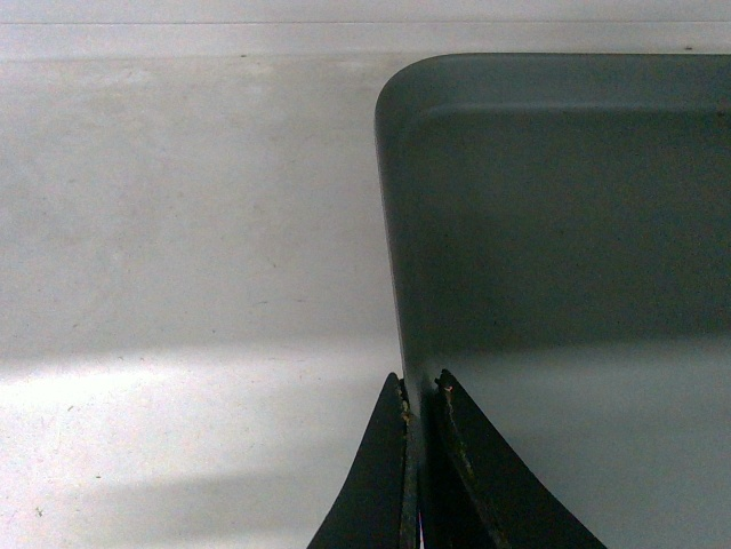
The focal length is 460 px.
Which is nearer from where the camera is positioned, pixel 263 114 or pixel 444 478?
pixel 444 478

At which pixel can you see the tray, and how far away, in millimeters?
(548, 229), 135 millimeters

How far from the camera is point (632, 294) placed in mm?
124

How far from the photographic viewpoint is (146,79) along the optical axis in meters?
0.275

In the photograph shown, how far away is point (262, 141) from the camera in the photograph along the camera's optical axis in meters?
0.238

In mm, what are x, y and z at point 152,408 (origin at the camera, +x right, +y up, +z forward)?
(-78, -44, 161)

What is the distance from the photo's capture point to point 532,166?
0.147 meters

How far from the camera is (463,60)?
144mm

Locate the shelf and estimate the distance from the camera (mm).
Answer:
[173,229], 215 mm

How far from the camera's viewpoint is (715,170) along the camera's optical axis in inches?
6.19

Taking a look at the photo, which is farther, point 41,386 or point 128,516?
point 41,386

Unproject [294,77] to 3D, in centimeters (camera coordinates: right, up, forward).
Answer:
(-4.9, 12.6, 28.0)

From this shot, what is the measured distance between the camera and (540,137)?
6.02 inches

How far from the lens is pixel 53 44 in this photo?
27.2cm

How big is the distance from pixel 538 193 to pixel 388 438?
97mm

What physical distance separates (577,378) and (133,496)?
0.451 feet

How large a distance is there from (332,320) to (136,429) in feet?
0.252

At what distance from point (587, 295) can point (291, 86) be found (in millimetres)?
223

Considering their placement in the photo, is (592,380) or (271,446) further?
(271,446)
